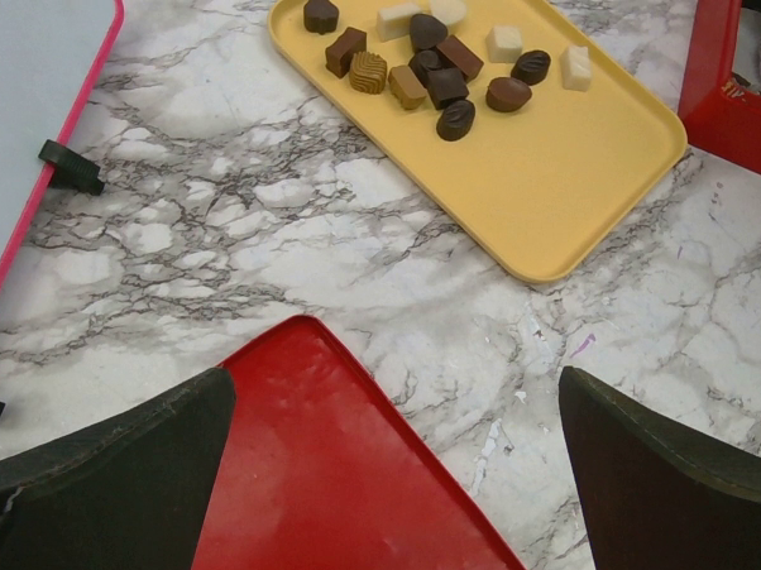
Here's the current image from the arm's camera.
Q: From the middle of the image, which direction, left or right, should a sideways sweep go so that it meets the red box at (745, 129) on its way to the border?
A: Right
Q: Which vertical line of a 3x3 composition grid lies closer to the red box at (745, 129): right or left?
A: Right
